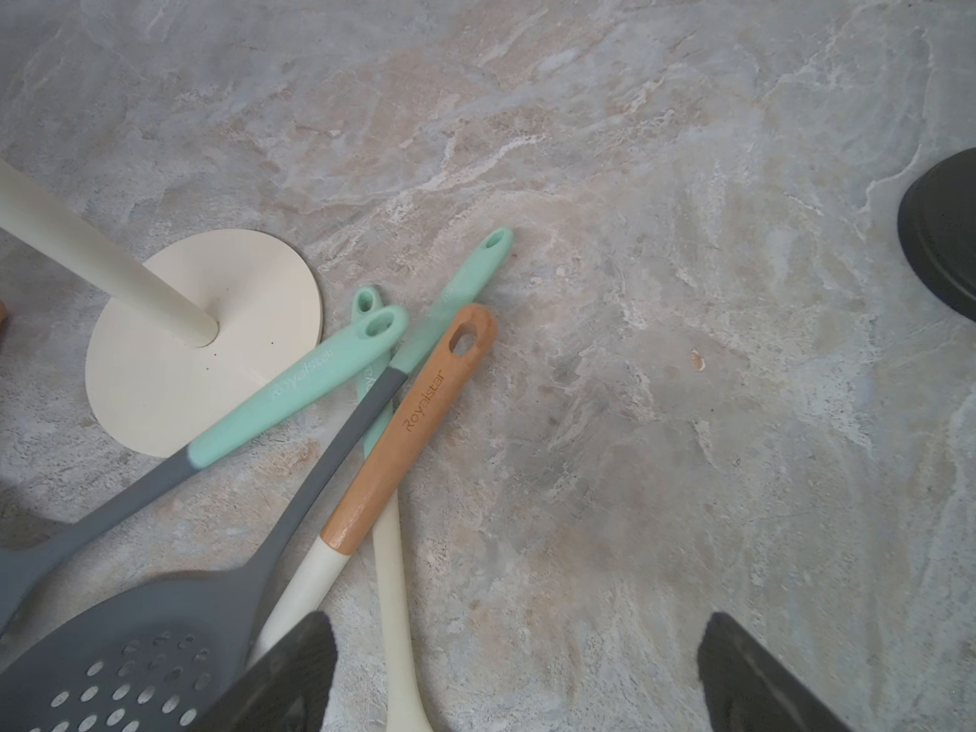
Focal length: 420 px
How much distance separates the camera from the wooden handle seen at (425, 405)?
approximately 20.3 cm
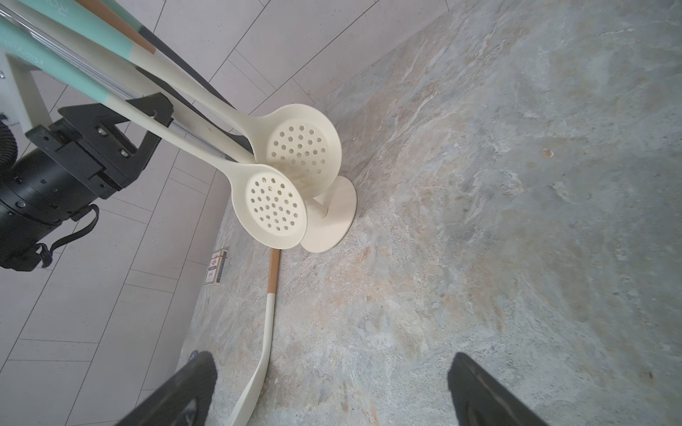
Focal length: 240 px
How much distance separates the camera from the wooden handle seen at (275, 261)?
approximately 48.0 cm
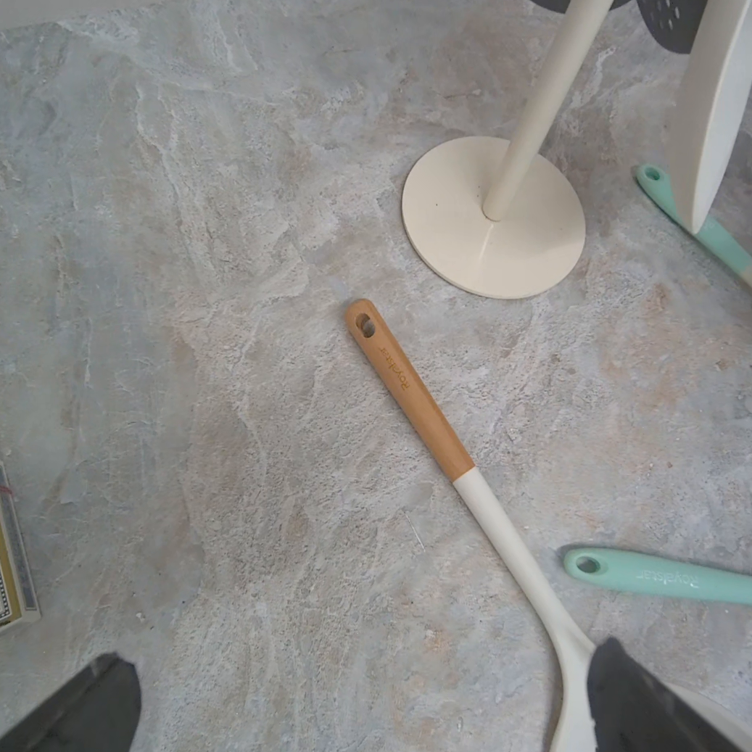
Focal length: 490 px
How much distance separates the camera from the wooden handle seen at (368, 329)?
approximately 31.1 cm
